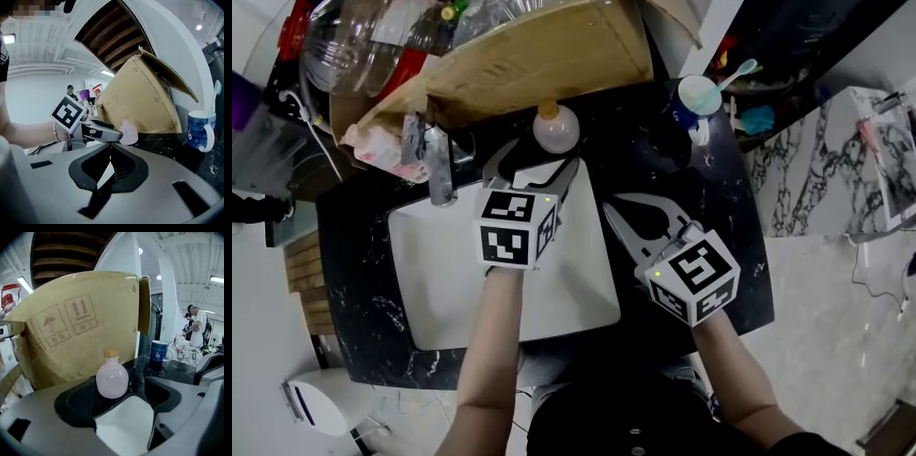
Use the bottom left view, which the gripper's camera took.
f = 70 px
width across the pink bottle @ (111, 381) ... 6.8 cm
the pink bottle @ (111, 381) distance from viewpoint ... 11.8 cm
